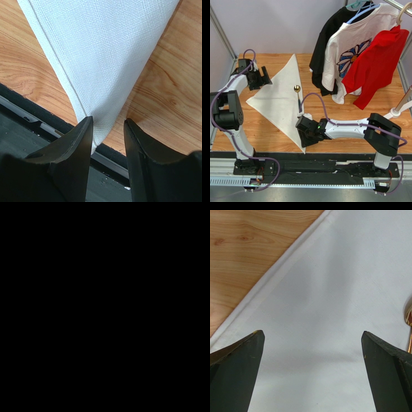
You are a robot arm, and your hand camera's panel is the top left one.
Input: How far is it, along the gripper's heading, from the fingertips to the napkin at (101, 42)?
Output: About 2.6 cm.
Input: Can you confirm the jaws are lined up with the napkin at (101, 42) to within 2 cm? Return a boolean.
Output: False
